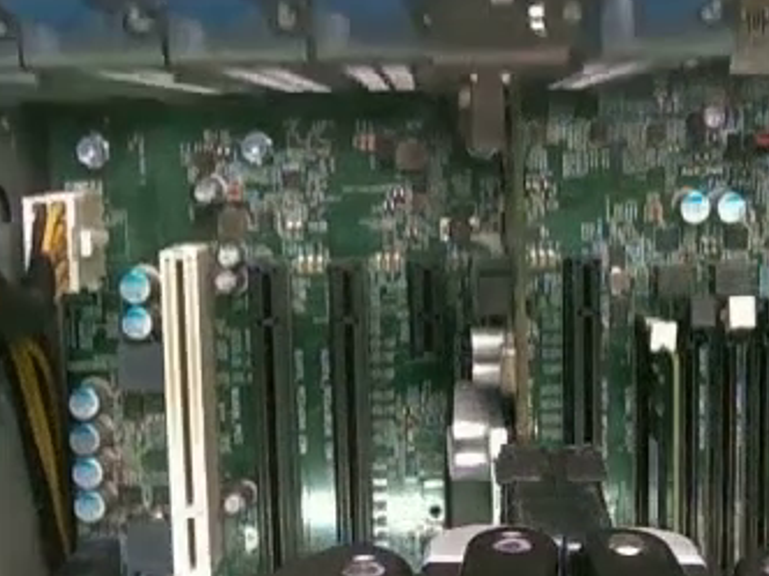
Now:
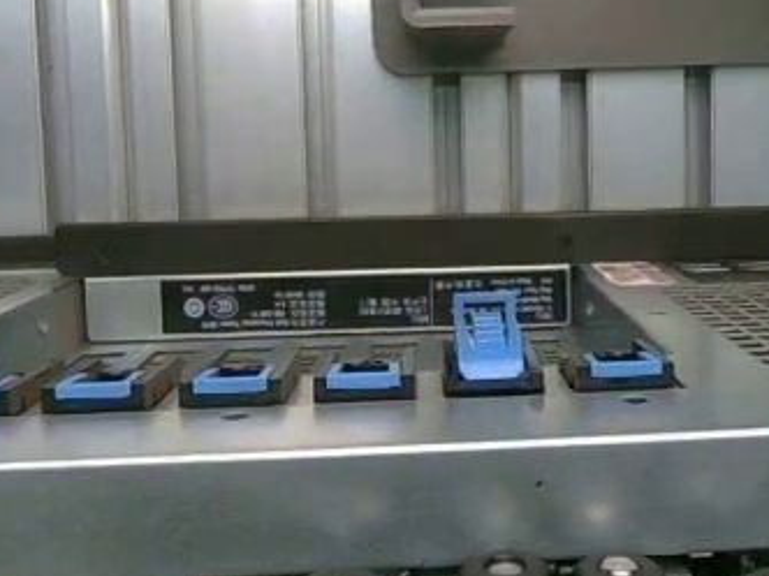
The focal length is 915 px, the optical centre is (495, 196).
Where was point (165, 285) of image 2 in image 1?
hidden
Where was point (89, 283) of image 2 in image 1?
hidden
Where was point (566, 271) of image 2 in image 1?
hidden
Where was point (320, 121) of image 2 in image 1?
out of view
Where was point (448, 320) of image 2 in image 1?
hidden
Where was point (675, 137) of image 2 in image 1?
out of view
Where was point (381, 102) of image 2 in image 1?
out of view
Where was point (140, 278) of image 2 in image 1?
hidden
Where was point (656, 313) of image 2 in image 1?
out of view
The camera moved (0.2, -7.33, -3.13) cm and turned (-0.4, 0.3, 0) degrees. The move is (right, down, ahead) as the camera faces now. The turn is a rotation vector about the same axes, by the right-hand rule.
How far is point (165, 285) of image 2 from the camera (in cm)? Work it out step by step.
Same point in image 1: hidden, so can't triangulate
Depth by eye ≈ 26.8 cm
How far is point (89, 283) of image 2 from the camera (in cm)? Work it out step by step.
Same point in image 1: hidden, so can't triangulate
Depth by eye ≈ 26.7 cm
